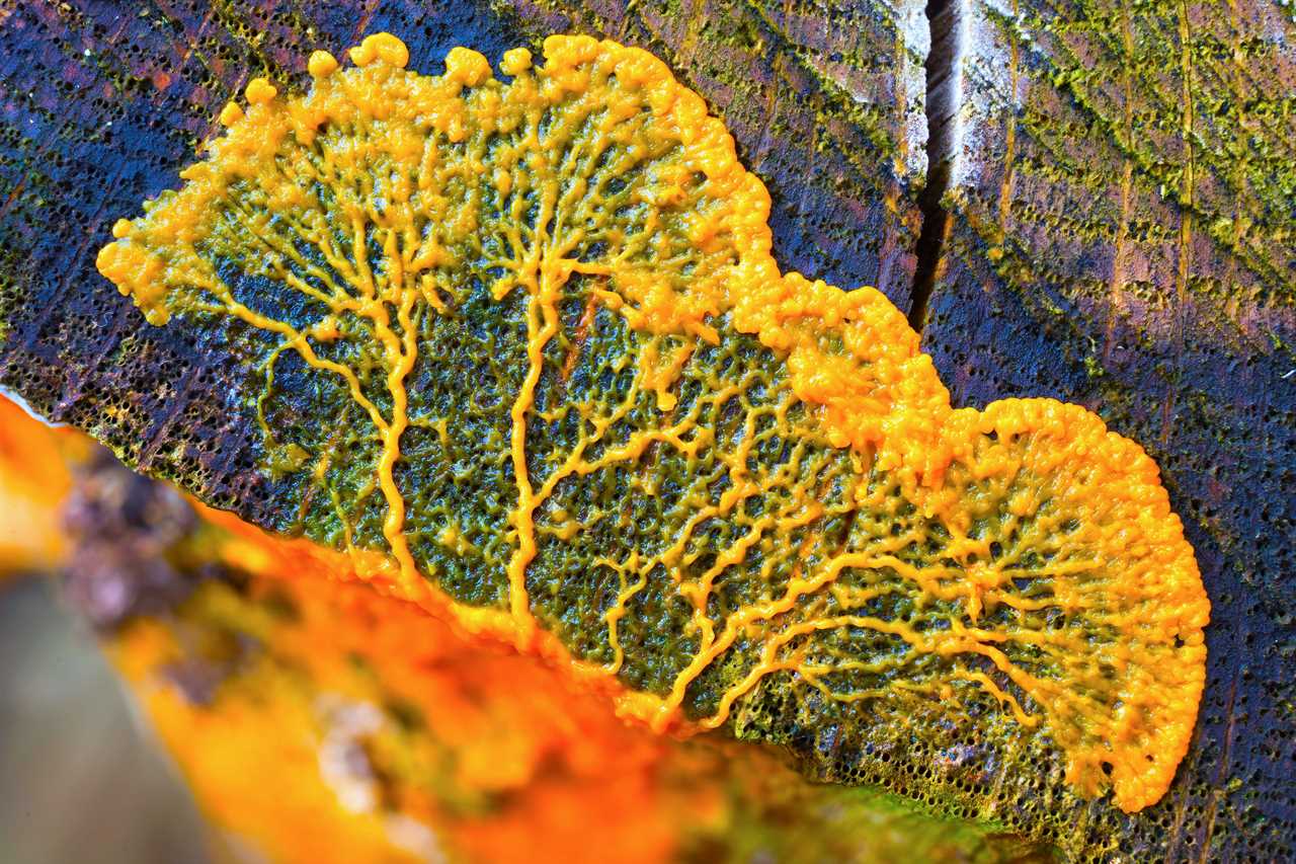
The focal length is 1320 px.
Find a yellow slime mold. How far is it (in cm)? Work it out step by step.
Position in the image: (666, 423)
Edge pixels: (208, 158), (1195, 711)
Size in the image = sqrt((1195 - 208)^2 + (711 - 158)^2) = 1131 px
Actual size: about 7.0 cm
Depth = focal length * actual size / size in the image = 1320 * 7.0 / 1131 = 8.2 cm
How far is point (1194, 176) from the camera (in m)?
0.09
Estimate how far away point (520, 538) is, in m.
0.08
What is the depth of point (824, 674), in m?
0.08
